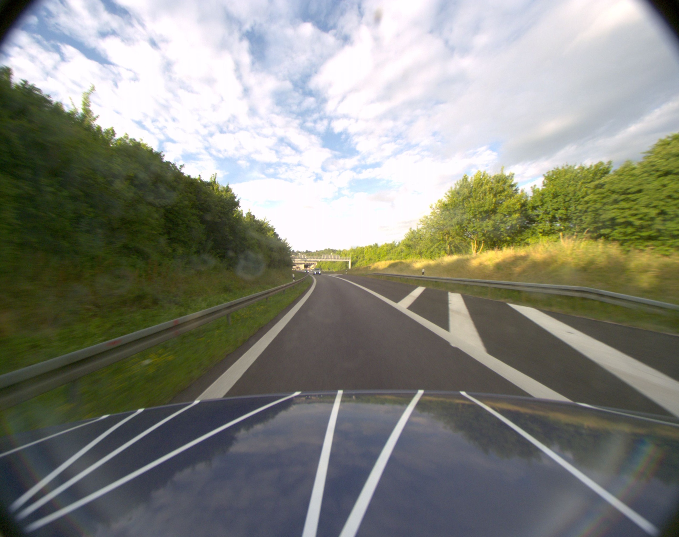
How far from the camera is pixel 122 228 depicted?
382 inches

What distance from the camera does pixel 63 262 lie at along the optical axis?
7.16 metres

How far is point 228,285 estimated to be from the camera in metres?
13.1

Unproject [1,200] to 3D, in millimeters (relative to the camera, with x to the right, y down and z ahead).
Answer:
(-7775, -1617, 5468)

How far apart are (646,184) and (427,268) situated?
60.4ft

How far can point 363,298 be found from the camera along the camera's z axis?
41.2 ft

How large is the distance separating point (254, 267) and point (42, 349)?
20.0m

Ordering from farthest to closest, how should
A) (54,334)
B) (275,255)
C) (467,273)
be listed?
1. (275,255)
2. (467,273)
3. (54,334)

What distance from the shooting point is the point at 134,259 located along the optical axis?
9630 mm

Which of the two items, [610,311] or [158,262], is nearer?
[610,311]

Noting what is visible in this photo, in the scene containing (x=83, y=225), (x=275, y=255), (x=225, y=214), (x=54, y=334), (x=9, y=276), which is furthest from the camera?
(x=275, y=255)

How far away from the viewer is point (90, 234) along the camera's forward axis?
31.0 ft

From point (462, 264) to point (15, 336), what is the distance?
77.8 ft

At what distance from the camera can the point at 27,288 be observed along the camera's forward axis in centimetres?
551

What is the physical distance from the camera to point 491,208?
2130cm

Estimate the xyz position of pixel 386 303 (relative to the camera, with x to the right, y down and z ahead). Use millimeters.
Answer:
(2023, 1428, 10553)

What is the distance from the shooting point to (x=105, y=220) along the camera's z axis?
29.0 feet

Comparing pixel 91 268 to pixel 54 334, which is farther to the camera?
pixel 91 268

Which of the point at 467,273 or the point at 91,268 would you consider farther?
the point at 467,273

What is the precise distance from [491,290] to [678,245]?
20.7 feet

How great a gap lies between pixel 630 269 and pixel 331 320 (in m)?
12.5

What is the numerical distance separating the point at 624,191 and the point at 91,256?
19.6 meters

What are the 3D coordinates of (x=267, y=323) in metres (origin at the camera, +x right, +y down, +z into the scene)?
(-2.32, 1.66, 7.54)
